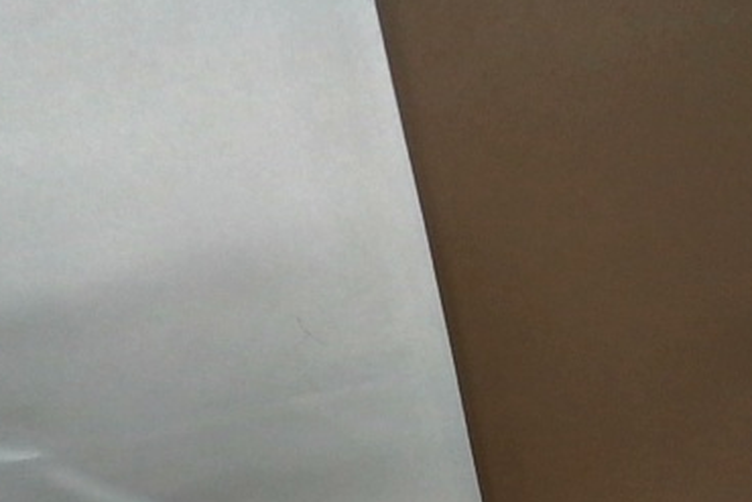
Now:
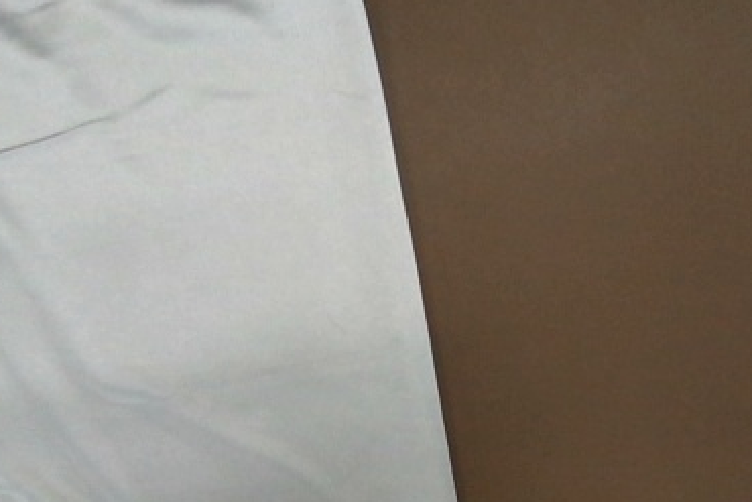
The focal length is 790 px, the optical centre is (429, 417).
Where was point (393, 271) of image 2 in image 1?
[392, 249]
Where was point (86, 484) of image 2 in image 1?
out of view
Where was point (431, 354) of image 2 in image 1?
[454, 370]
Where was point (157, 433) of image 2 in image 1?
[59, 499]
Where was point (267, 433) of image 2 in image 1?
[219, 492]
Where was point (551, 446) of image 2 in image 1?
[628, 490]
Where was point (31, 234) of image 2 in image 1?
out of view
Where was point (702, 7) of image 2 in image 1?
out of view
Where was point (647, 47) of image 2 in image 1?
out of view
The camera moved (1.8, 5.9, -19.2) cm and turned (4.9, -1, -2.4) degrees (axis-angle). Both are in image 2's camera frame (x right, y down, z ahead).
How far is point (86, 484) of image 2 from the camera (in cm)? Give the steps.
Match in image 1: out of view, so can't triangulate
Depth by eye ≈ 61.7 cm
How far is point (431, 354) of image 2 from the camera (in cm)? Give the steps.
Match in image 1: (454, 370)
Lens distortion: small
With the camera's turn undone = (454, 370) rotated by (-4.9, 1, 2.4) degrees = (468, 439)
Disparity in y = 439 - 354 = 85 px
Pixels from centre = 439 - 417 = 22 px
Depth = (focal length · move down - pixels from centre · move ahead) / disparity = (790 · 5.9 - 22 · (-19.2)) / 85 = (4661 - (-422.4)) / 85 = 5083.4 / 85 = 59.8 cm
